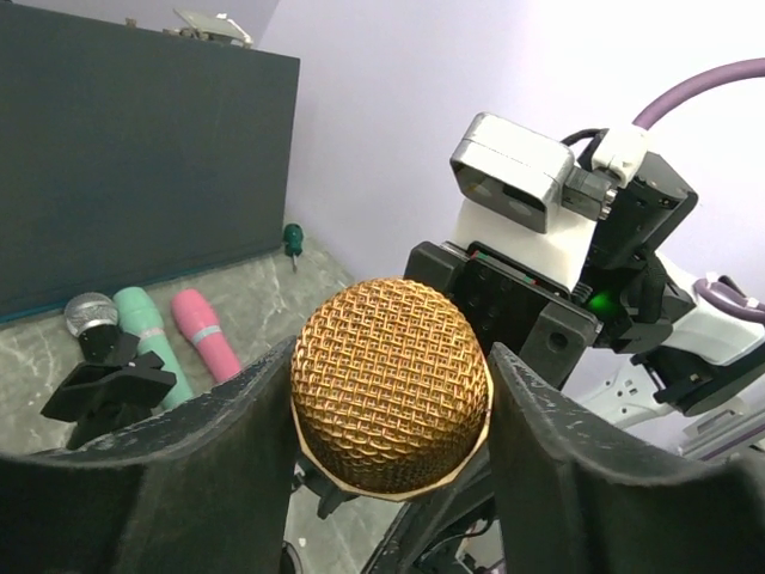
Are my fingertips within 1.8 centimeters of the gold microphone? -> no
